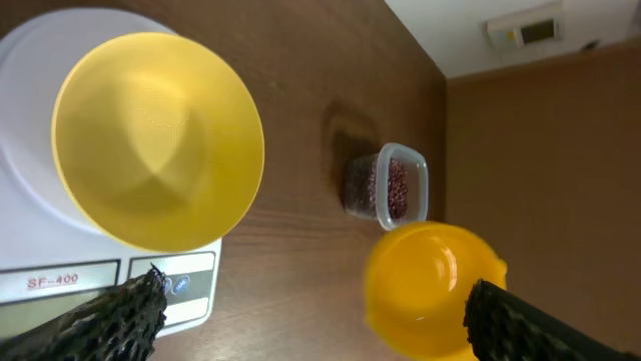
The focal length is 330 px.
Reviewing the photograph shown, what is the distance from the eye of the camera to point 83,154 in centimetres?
17.7

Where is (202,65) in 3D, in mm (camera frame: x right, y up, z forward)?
(-73, 71, 201)

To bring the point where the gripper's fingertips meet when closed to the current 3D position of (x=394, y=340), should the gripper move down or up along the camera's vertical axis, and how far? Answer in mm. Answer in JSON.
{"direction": "down", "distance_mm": 43}

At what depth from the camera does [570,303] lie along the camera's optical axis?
2.237 feet

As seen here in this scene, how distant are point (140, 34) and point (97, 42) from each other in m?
0.051

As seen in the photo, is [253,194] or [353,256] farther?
[353,256]

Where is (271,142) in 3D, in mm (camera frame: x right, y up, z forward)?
(-54, 41, 354)

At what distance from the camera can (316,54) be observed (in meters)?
0.423

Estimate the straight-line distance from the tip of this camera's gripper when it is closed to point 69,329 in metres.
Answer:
0.058

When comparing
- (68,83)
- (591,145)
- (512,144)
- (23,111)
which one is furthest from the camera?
(512,144)

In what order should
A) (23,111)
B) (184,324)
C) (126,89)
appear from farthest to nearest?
(184,324) → (126,89) → (23,111)

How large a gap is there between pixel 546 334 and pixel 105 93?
8.82 inches

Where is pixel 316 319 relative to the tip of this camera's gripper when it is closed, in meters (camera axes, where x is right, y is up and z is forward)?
(-0.004, -0.142, 0.317)

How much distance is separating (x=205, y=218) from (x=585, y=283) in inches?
31.49

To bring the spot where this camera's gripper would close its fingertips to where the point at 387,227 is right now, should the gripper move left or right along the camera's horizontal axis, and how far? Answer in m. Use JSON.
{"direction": "right", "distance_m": 0.086}

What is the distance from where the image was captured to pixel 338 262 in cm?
45.2

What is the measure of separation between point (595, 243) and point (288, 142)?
69.8 cm

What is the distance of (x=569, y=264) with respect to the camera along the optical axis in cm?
69.2

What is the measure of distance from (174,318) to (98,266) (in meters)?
0.073

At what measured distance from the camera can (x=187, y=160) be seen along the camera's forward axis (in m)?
0.228

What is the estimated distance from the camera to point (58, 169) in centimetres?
13.4

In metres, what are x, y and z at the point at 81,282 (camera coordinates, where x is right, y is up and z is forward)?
(-0.145, -0.061, 0.195)

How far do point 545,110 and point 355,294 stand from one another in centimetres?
64.1

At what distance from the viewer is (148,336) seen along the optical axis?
0.283 feet

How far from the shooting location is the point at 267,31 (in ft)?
1.154

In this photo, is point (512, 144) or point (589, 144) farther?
point (512, 144)

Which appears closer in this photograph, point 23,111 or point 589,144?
point 23,111
